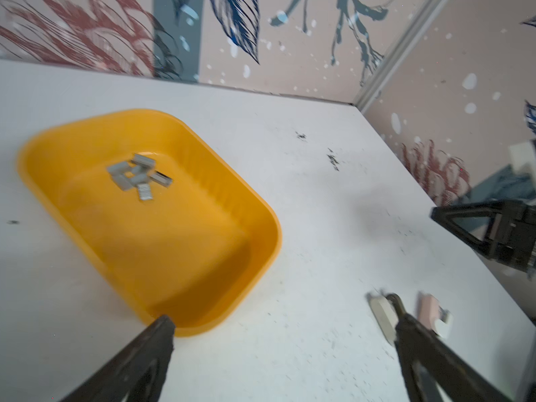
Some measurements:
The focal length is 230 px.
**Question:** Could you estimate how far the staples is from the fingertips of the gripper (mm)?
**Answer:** 286 mm

